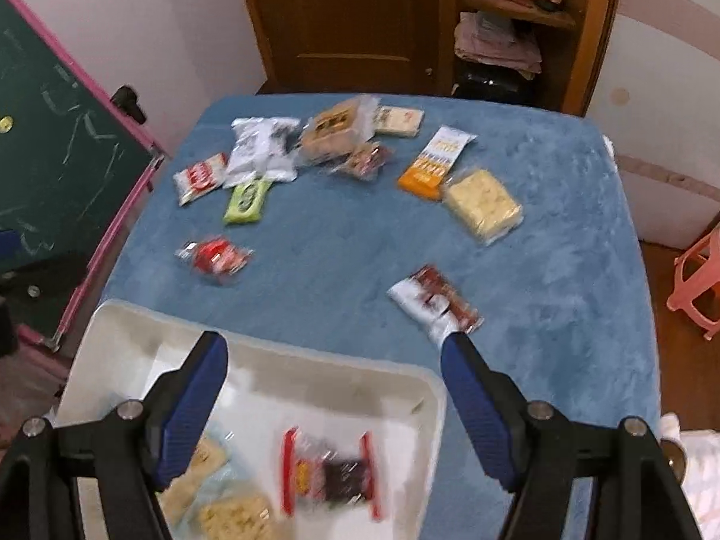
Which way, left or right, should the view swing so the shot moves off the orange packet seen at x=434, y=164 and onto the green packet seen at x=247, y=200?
left
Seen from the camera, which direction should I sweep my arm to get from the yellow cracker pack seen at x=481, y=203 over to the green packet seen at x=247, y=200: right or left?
left
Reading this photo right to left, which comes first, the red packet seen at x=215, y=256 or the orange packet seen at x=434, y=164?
the orange packet
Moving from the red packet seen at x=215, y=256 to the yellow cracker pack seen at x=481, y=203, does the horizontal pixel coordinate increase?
yes
